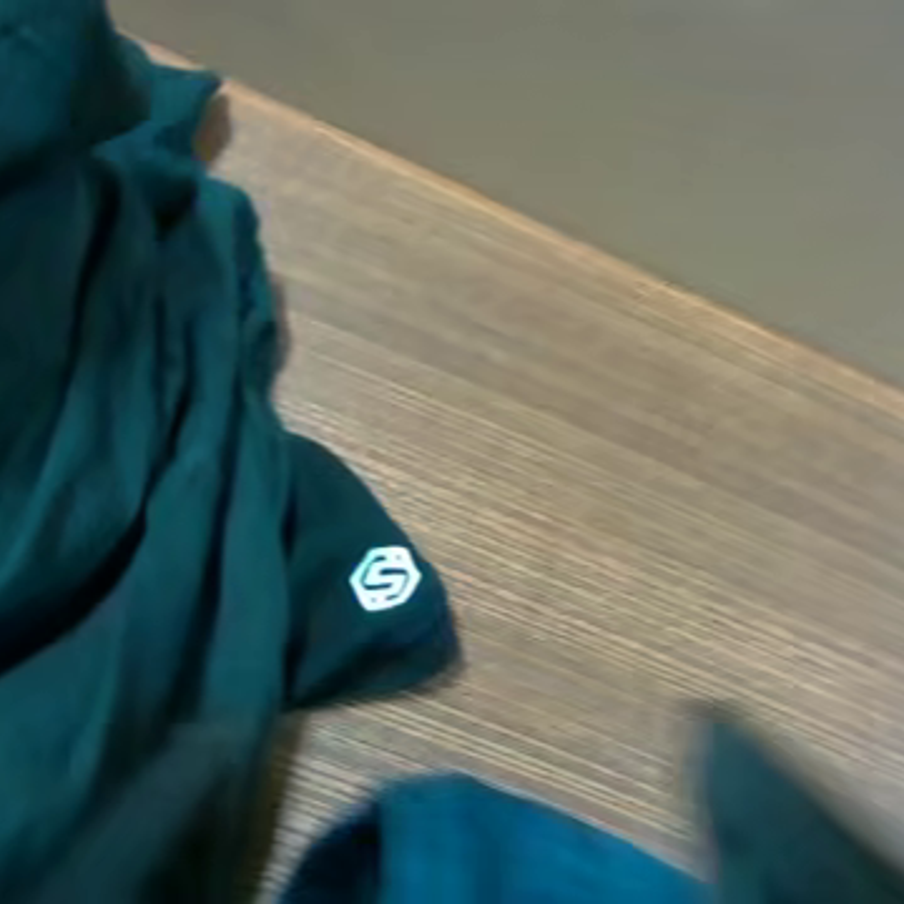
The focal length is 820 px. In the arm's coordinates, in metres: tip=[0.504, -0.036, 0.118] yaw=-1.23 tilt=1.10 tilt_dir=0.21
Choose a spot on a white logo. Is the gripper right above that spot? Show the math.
White logo: at (385, 578)
Spot straight below the gripper: (333, 890)
Gap right in the image ≈ 0.004 m
Gap up in the image ≈ 0.074 m
Image right, in the arm's axes = (cos(yaw), sin(yaw)) = (cos(-1.23), sin(-1.23)) = (0.334, -0.942)
Image up, in the arm's axes = (-sin(yaw), cos(yaw)) = (0.942, 0.334)
Move = gap right × image right + gap up × image up = 0.004 × (0.334, -0.942) + 0.074 × (0.942, 0.334) = (0.071, 0.021) m
Goal = tip + move = (0.504, -0.036) + (0.071, 0.021) = (0.575, -0.015) m
Distance to move = √(0.071² + 0.021²) = 0.074 m
Lined up (within 0.02 m)? 0.074 ≥ 0.02, so no
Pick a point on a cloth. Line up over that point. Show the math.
Cloth: at (28, 566)
Spot straight below the gripper: (333, 890)
Gap right in the image ≈ -0.072 m
Gap up in the image ≈ 0.046 m
Image right, in the arm's axes = (cos(yaw), sin(yaw)) = (cos(-1.23), sin(-1.23)) = (0.334, -0.942)
Image up, in the arm's axes = (-sin(yaw), cos(yaw)) = (0.942, 0.334)
Move = gap right × image right + gap up × image up = -0.072 × (0.334, -0.942) + 0.046 × (0.942, 0.334) = (0.019, 0.083) m
Goal = tip + move = (0.504, -0.036) + (0.019, 0.083) = (0.523, 0.047) m
Distance to move = √(0.019² + 0.083²) = 0.085 m
Lined up before moving (within 0.02 m)? 0.085 ≥ 0.02, so no
